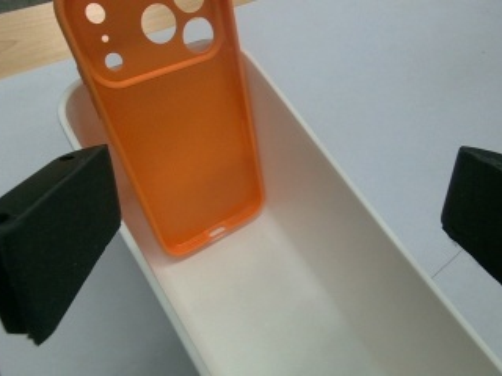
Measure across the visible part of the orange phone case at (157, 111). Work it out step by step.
Physical size: about 7.5 cm
Opposite edges: (107, 133), (244, 76)
Apparent size = sqrt((244 - 107)^2 + (133 - 76)^2) = 148 px
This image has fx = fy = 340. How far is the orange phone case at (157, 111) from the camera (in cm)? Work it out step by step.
Distance from the camera = focal length * physical size / apparent size = 340 * 7.5 / 148 = 17.2 cm
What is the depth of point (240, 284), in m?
0.215
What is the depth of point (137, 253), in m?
0.123
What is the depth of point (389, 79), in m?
0.325
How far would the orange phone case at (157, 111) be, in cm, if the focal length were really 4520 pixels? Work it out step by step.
Distance from the camera = focal length * physical size / apparent size = 4520 * 7.5 / 148 = 229.1 cm
